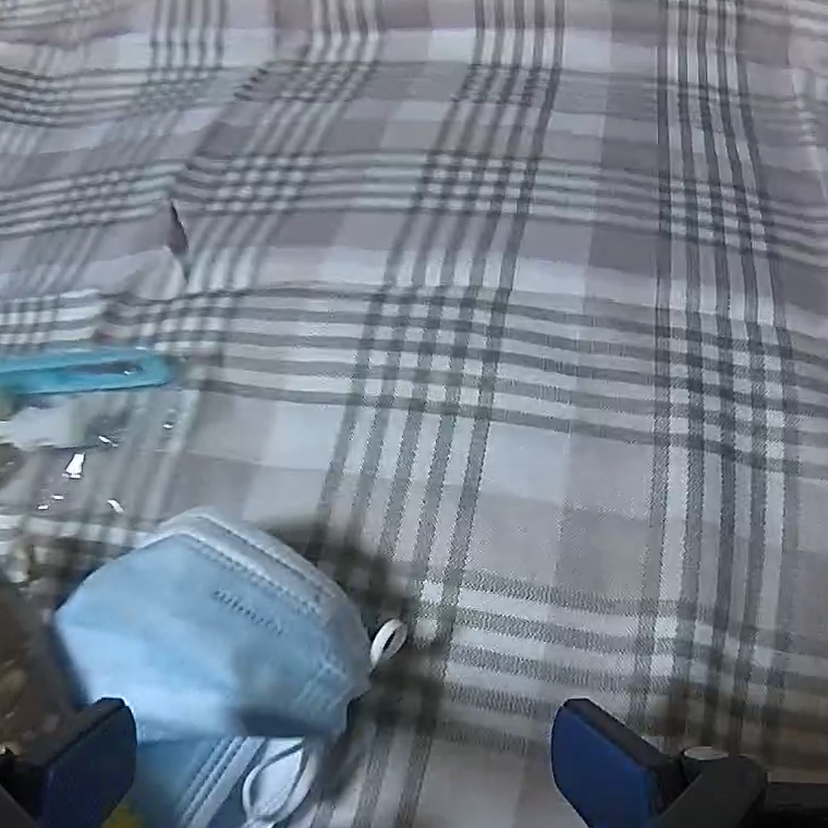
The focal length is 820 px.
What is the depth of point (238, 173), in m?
0.339
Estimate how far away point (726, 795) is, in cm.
7.8
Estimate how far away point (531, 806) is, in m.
0.188
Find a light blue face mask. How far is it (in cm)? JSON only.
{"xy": [240, 658], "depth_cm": 18.0}
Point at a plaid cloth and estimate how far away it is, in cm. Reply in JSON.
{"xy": [621, 215], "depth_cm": 27.8}
